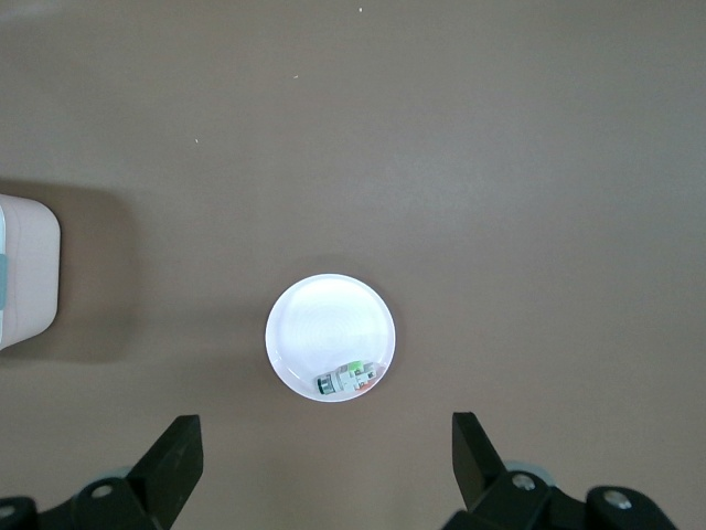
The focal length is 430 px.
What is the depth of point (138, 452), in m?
0.638
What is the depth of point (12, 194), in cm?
61.6
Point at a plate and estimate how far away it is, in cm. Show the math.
Pixel: (329, 322)
Edge pixels: (266, 337), (394, 337)
Size in pixels = 394 - 266 = 128 px
True size ≈ 18.3 cm
Depth = focal length · true size / size in pixels = 430 · 18.3 / 128 = 61.5 cm
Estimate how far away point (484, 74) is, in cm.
59.4
